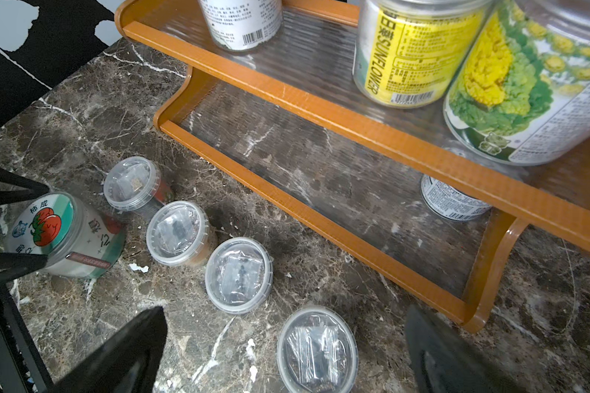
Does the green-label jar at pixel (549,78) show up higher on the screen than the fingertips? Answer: Yep.
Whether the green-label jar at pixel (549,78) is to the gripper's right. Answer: Yep.
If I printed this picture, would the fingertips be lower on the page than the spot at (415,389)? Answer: Nope.
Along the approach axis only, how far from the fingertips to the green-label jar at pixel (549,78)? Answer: 2.7 inches.
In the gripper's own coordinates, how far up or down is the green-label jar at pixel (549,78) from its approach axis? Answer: Up: 2.9 inches.
